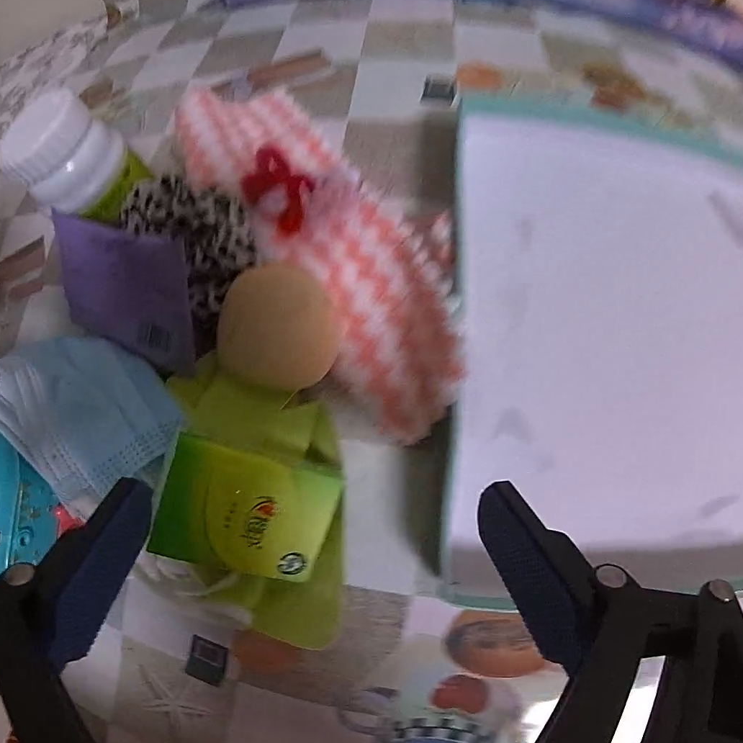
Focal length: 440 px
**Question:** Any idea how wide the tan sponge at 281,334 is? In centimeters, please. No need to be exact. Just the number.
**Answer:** 5

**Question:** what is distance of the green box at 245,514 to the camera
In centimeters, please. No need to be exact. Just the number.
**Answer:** 14

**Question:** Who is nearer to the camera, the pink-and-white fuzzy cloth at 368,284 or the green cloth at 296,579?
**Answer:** green cloth

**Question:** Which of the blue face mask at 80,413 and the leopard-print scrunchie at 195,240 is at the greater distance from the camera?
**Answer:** leopard-print scrunchie

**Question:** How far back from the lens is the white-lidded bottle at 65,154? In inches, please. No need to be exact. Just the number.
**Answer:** 6

